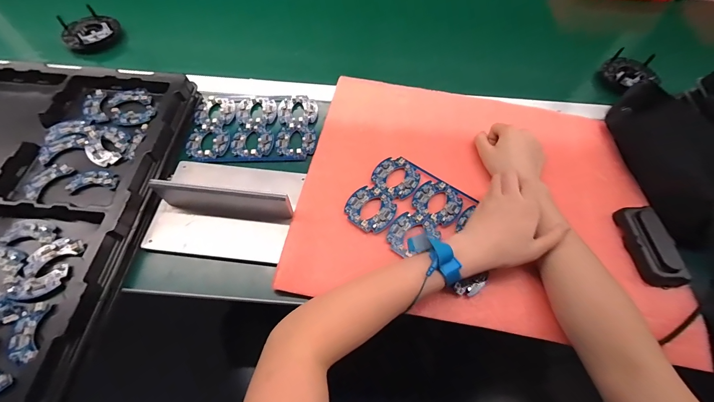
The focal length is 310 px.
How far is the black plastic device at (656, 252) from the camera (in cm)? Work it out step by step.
Endpoints: (631, 207), (671, 288)
True size ≈ 12.1 cm
Apparent size = √((671 − 631)² + (288 − 207)²) = 90 px
Depth = focal length × true size ÷ apparent size = 310 × 12.1 ÷ 90 = 41.7 cm
